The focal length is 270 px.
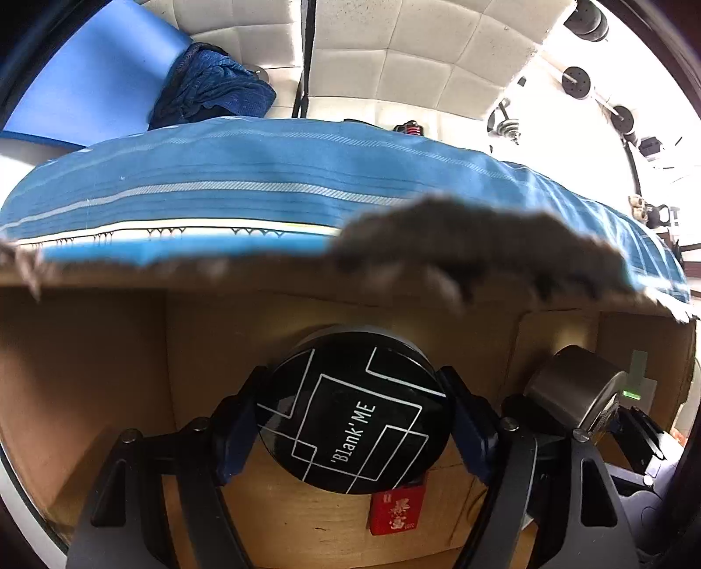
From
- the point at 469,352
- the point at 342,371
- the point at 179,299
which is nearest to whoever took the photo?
the point at 342,371

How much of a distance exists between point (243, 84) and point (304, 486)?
58.7 centimetres

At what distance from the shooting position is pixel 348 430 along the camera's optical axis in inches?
3.54

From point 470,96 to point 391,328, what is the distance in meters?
0.551

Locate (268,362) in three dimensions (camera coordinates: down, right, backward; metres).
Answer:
(0.032, -0.042, -0.127)

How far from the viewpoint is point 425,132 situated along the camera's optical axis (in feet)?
1.512

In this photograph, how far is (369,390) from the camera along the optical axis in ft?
0.287

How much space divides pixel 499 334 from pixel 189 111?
0.556 metres

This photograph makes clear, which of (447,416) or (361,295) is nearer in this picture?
(447,416)

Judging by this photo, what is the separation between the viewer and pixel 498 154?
92.6 cm

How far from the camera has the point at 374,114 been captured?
1.463 ft

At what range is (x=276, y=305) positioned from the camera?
0.126 metres

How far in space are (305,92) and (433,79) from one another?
252 millimetres

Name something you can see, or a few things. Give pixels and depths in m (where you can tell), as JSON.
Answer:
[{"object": "blue-edged tablecloth", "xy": [262, 174]}, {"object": "round black tin", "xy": [350, 412], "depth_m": 0.089}, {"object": "small red pack", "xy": [396, 510], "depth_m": 0.138}, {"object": "cardboard box", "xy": [109, 350]}]

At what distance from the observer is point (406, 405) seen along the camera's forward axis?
0.088 meters

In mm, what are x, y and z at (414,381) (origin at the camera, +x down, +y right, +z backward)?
(29, 21, -87)

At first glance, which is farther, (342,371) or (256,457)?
(256,457)

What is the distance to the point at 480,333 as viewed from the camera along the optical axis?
0.145m
